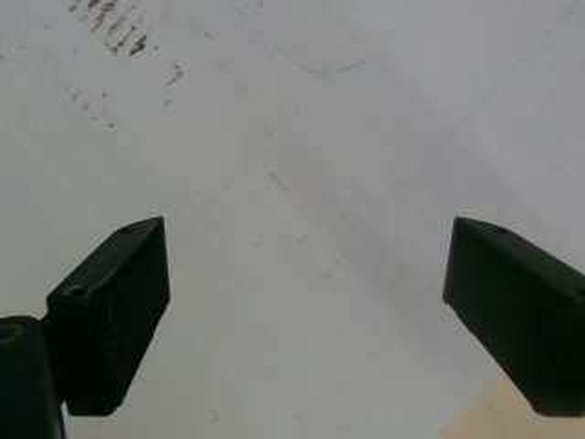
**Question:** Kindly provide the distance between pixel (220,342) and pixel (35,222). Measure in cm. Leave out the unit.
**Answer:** 14.9

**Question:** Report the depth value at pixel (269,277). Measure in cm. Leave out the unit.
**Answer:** 25.1

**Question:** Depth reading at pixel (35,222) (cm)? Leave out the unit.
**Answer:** 25.8

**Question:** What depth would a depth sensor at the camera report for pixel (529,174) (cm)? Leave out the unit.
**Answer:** 24.7

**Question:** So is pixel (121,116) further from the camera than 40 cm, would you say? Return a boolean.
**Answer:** False

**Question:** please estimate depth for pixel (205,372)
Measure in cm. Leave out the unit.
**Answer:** 25.1

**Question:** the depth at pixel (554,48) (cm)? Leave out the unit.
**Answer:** 24.7

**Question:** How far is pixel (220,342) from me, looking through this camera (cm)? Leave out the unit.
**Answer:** 25.1

